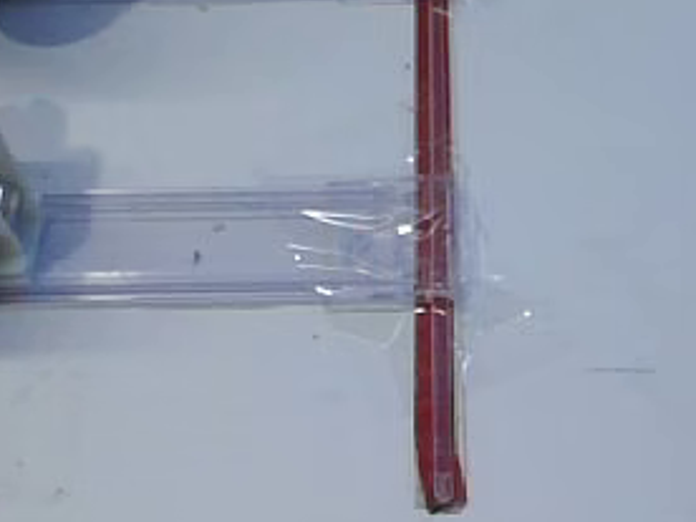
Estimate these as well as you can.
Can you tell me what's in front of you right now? I see a pale surface with a long red strip on it, crossed by a clear plastic piece that looks taped down, and part of a beige object at the left edge.
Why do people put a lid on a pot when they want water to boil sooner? The lid keeps heat and steam in, so the water warms up faster.
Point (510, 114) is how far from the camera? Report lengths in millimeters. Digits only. 361
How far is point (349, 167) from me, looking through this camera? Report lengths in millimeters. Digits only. 354
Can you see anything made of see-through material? Yes, there is a clear plastic piece lying on the surface.
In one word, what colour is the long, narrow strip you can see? Red
